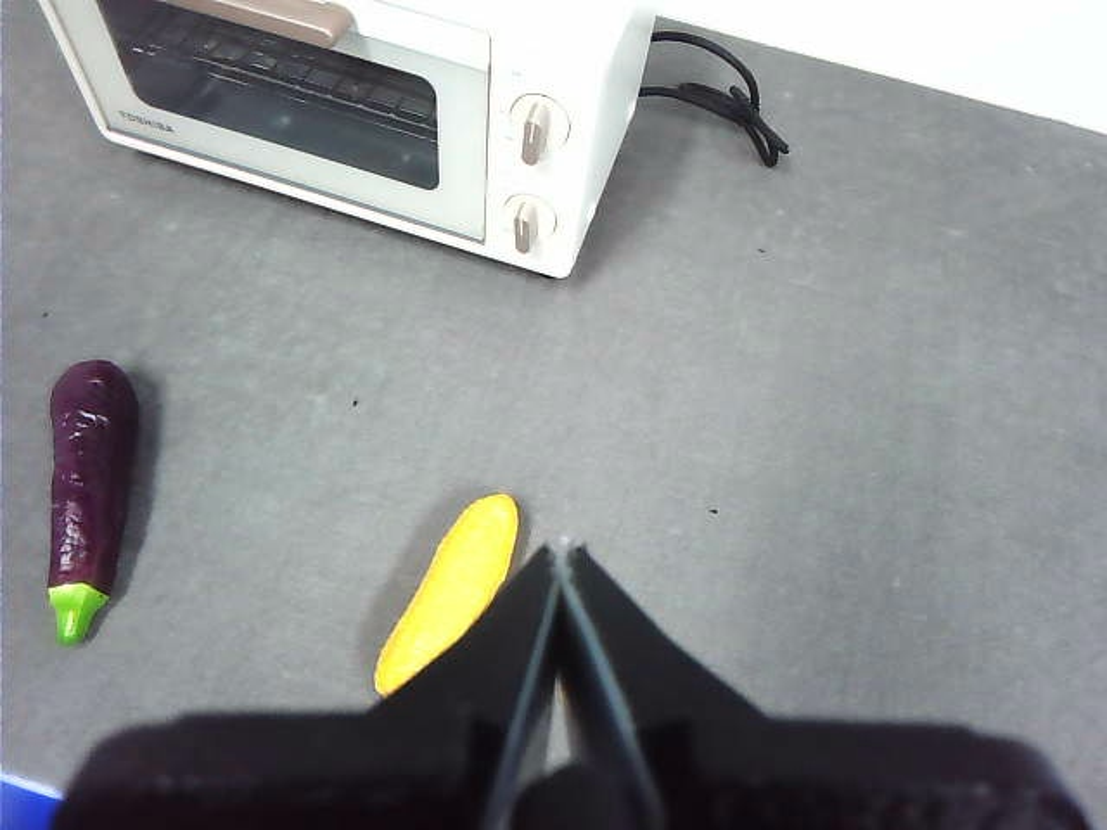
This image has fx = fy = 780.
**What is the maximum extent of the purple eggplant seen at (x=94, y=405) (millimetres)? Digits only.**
152

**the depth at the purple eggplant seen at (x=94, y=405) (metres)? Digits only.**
0.447

